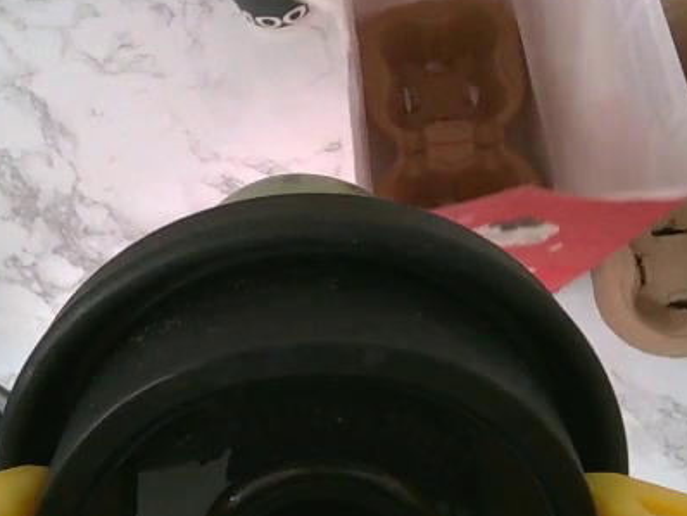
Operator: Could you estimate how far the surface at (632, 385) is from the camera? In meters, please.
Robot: 0.448
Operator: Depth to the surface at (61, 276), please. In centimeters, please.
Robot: 50.8
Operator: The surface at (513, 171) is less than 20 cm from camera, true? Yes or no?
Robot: no
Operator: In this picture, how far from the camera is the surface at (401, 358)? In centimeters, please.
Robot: 7.1
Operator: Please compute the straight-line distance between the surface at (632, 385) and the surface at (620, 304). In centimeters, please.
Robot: 8.6
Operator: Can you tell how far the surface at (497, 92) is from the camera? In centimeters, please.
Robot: 44.0
